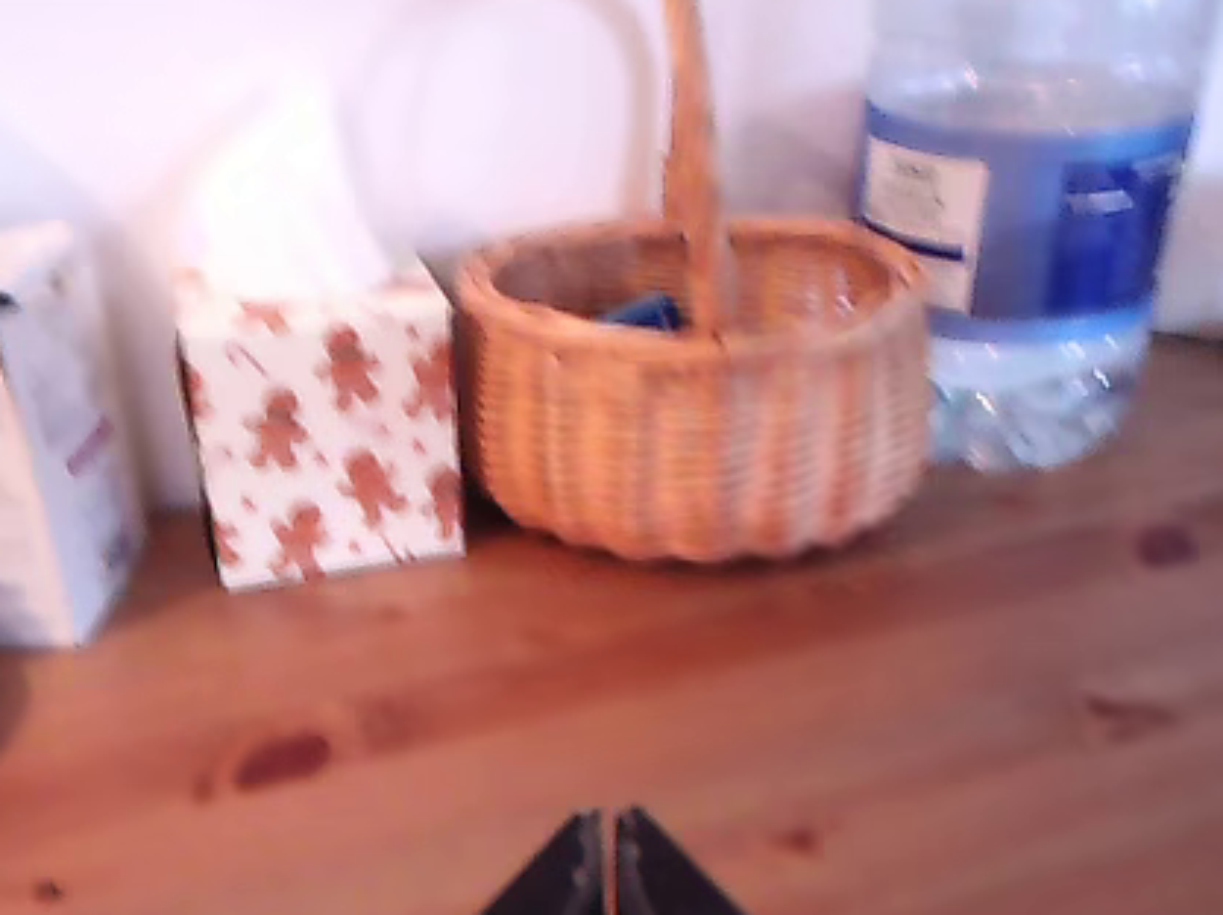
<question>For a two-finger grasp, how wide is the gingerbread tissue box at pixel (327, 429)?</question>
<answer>0.110 m</answer>
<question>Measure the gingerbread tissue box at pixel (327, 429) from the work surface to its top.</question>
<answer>0.125 m</answer>
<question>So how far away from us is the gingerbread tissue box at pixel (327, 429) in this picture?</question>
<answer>0.573 m</answer>
